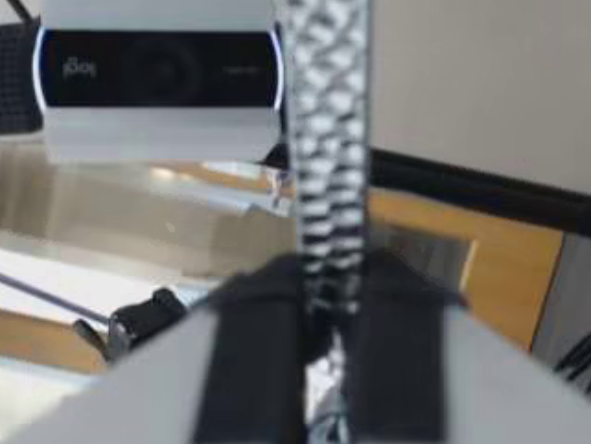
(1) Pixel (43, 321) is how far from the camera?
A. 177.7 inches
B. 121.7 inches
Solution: A
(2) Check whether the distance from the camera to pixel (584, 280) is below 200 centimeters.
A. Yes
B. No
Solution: B
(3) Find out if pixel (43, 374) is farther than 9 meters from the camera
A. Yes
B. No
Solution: B
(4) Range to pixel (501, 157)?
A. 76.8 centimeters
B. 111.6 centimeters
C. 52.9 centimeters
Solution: A
